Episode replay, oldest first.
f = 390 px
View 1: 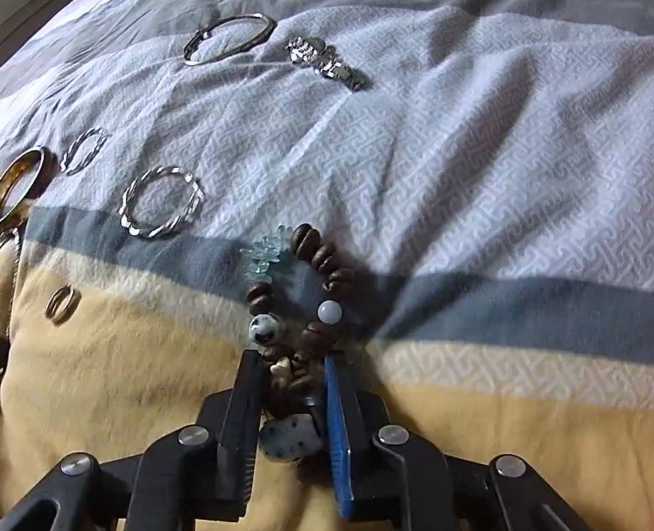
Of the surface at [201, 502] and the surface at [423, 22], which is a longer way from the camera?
surface at [423, 22]
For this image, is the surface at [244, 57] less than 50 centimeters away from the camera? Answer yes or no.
Yes
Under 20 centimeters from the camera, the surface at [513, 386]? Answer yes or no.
Yes
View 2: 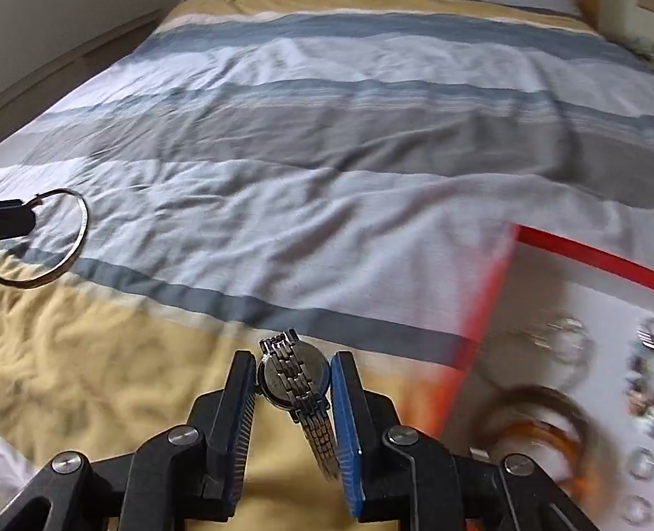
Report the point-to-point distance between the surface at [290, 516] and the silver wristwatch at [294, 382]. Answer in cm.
12.1
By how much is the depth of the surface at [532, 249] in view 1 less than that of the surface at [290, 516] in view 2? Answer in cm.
6.7
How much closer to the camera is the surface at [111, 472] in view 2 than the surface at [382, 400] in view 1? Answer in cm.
3.1
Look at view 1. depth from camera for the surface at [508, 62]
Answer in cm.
15.5
